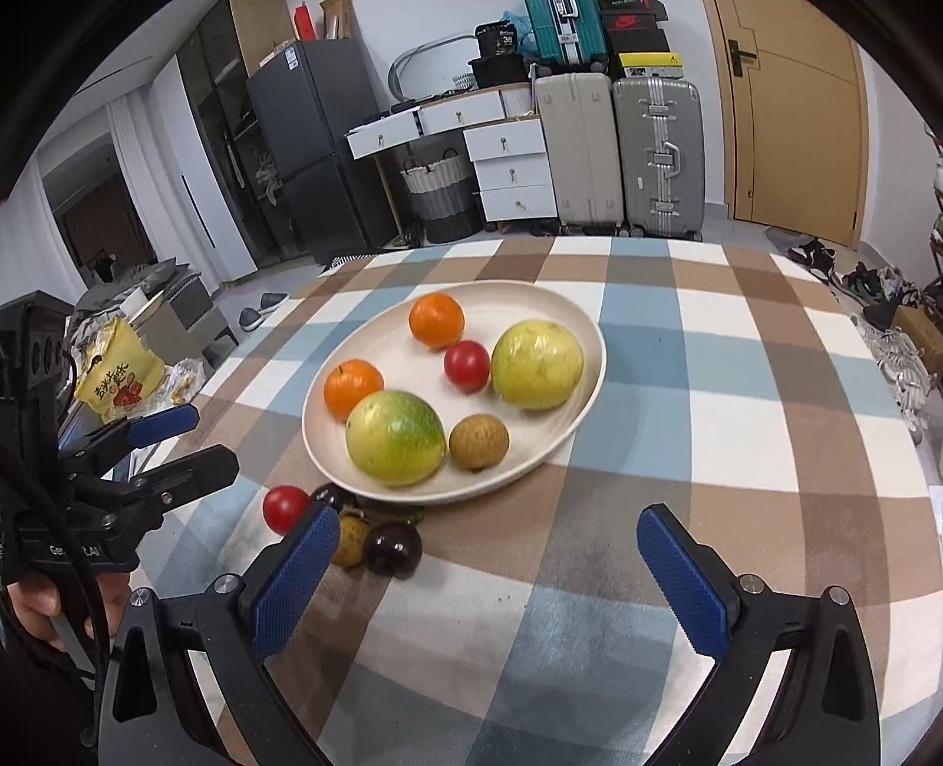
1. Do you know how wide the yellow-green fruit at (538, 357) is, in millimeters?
55 mm
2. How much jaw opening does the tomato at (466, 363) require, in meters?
0.036 m
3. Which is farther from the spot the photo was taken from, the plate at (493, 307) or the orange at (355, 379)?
The plate
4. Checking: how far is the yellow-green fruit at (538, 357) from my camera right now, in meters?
0.201 m
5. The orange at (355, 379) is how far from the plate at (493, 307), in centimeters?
14.6 cm
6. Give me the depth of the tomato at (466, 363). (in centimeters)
24.7 cm
